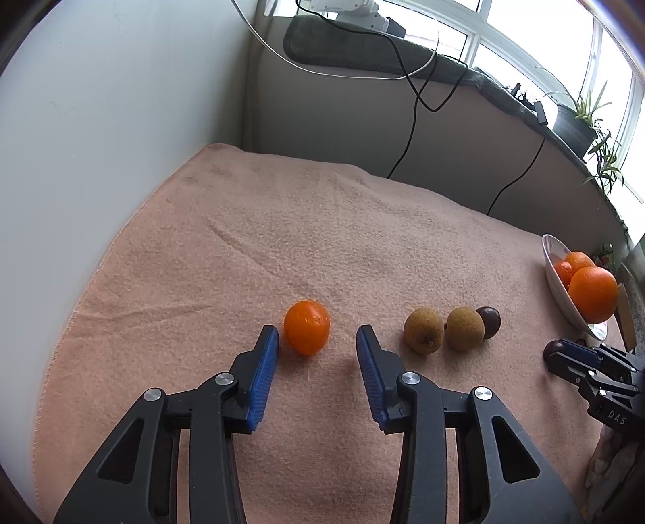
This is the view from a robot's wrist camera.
How wide is the small orange near (306, 327) where the fingers would close on it?
2.3 centimeters
For the small orange near (306, 327) and the peach towel near (282, 226), which is farther from the camera?
(A) the small orange
(B) the peach towel
(B) the peach towel
Estimate the distance between the camera and the dark plum near (489, 321).
(A) 14.1 centimeters
(B) 3.7 centimeters
(C) 7.2 centimeters
(A) 14.1 centimeters
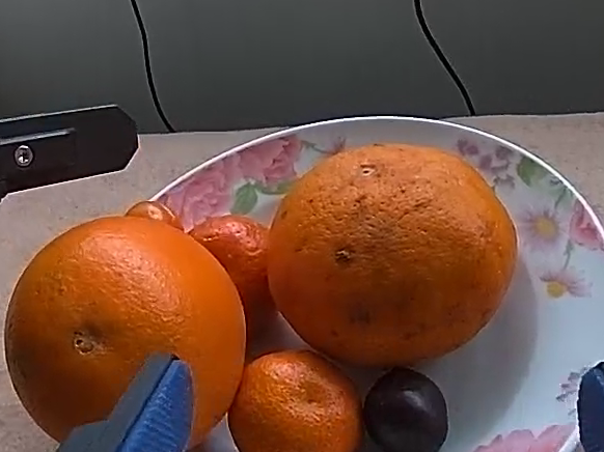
How wide is the speckled orange near (393, 257) where the fingers would close on it?
(A) 20.5 centimeters
(B) 11.7 centimeters
(C) 35.9 centimeters
(D) 6.7 centimeters
(D) 6.7 centimeters
For the dark plum near (406, 413) and the smooth orange near (124, 340), which is farther from the camera?
(A) the smooth orange
(B) the dark plum
(B) the dark plum
Estimate the distance between the camera and the speckled orange near (393, 257).
(A) 8.8 centimeters
(B) 16.1 centimeters
(B) 16.1 centimeters
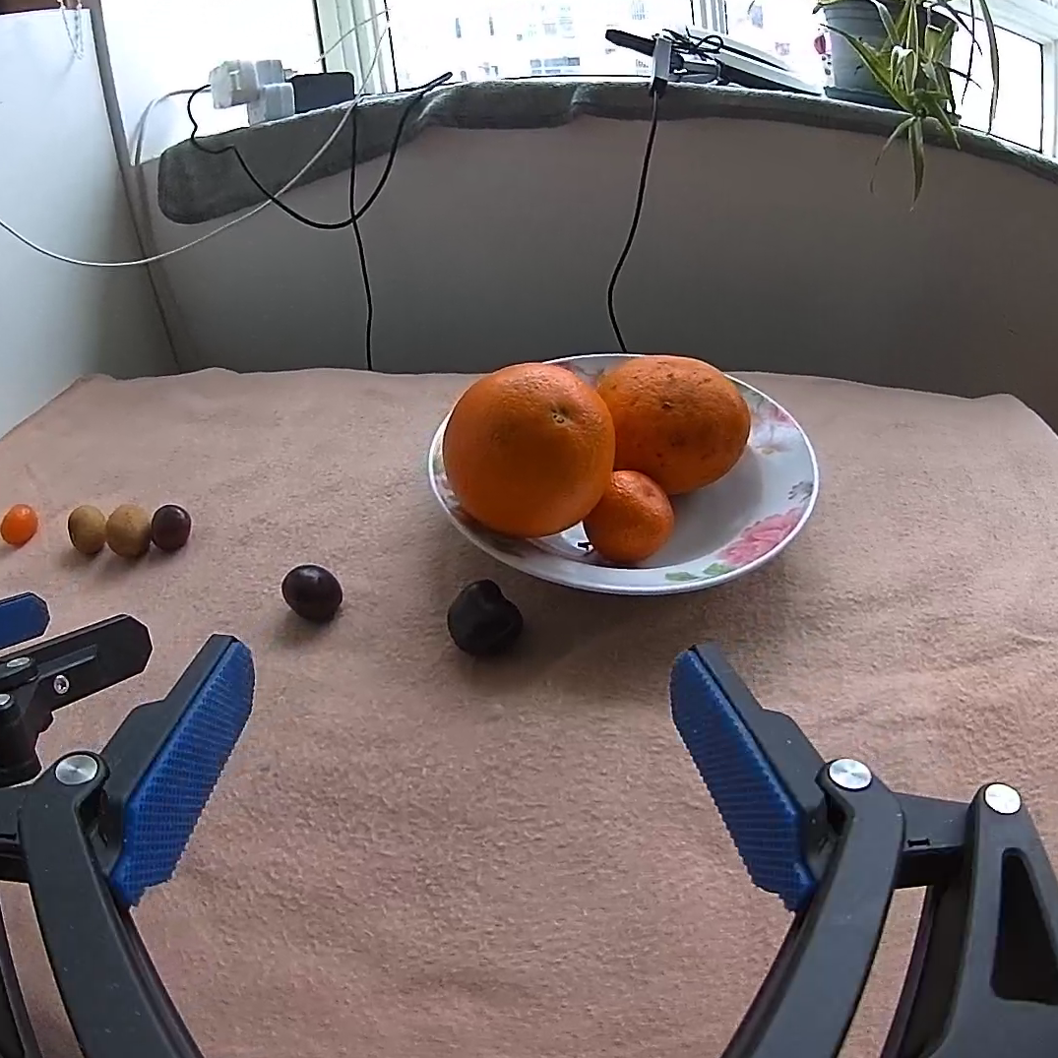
How wide is the cherry near (484, 617) where the fingers would close on it?
(A) 5.7 centimeters
(B) 2.8 centimeters
(C) 1.4 centimeters
(B) 2.8 centimeters
For the small tangerine near (629, 516) and the pink cloth near (455, 848), which is farther from the camera?
(A) the small tangerine
(B) the pink cloth
(A) the small tangerine
Estimate the distance between the camera and the flowered white plate near (750, 514).
(A) 13.1 centimeters
(B) 23.8 centimeters
(B) 23.8 centimeters
